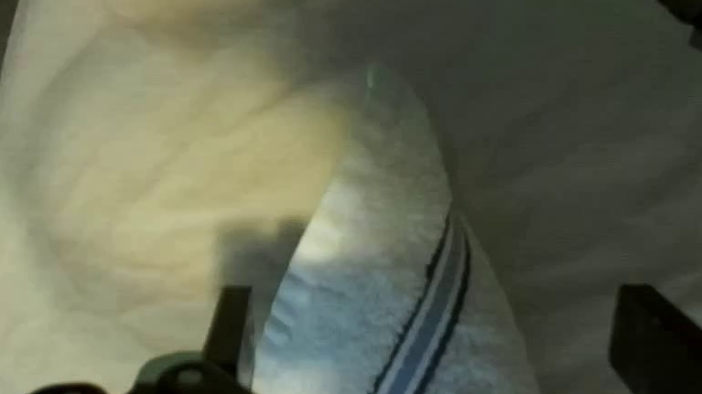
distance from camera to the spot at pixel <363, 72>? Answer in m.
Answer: 0.223 m
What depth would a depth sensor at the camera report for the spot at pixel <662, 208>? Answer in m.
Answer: 0.217 m
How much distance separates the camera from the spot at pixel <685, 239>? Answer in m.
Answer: 0.216 m
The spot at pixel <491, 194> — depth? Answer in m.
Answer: 0.221 m
